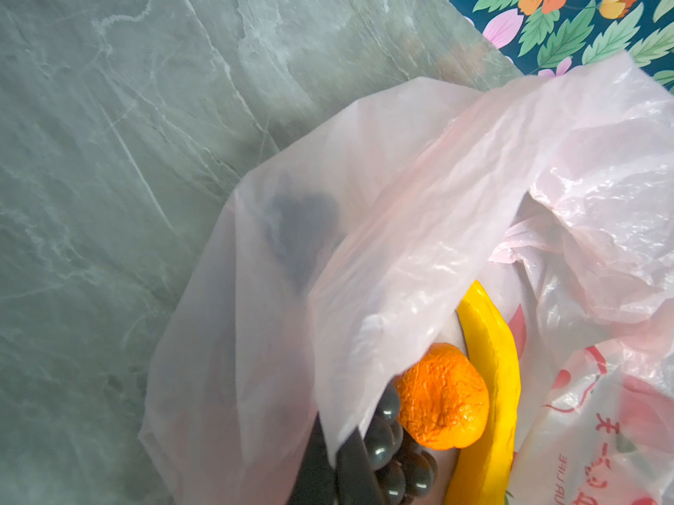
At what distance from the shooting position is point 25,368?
110 millimetres

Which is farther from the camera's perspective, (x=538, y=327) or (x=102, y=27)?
(x=538, y=327)

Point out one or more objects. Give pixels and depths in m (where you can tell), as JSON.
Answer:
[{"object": "pink plastic bag", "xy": [430, 197]}, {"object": "yellow banana", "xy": [491, 371], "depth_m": 0.194}, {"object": "wrinkly orange", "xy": [443, 402], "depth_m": 0.155}, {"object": "grey table", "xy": [80, 175], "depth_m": 0.131}]

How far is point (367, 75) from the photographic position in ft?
0.768

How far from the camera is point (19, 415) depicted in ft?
0.350

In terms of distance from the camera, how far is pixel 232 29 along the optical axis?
0.603ft

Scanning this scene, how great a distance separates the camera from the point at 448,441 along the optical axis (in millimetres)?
155

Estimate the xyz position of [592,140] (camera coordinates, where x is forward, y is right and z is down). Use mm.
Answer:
(154, 140, -57)

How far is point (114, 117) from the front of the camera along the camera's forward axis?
0.466ft

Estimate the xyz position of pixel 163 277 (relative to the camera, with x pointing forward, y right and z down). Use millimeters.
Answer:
(138, -84, 12)

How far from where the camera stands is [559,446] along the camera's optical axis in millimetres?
184

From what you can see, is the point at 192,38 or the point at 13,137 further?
the point at 192,38

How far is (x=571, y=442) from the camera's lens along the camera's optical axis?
0.602 feet

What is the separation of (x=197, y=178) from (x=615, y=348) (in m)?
0.303

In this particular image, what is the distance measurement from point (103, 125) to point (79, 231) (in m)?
0.051

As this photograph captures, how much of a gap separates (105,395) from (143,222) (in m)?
0.073

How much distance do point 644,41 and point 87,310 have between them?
620mm

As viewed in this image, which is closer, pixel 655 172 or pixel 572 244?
pixel 655 172
